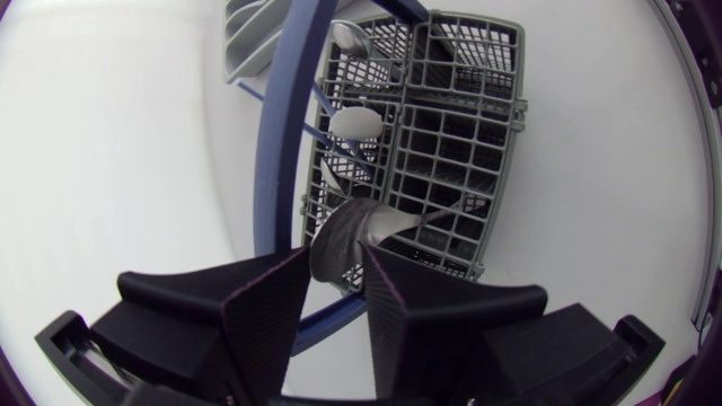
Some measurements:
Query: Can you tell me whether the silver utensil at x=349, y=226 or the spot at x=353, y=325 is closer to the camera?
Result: silver utensil at x=349, y=226
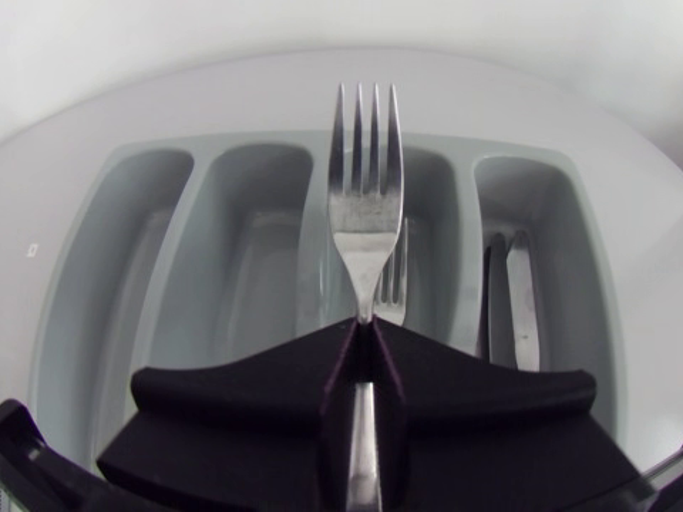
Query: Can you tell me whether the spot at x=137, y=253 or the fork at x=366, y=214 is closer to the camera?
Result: fork at x=366, y=214
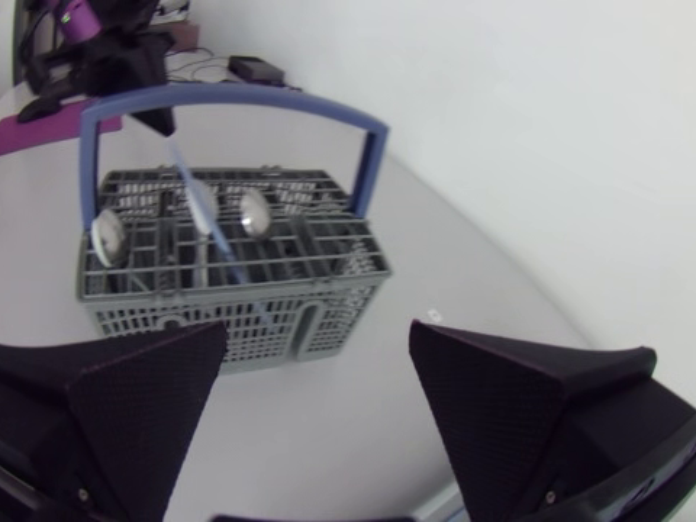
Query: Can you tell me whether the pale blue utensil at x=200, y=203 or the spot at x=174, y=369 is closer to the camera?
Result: spot at x=174, y=369
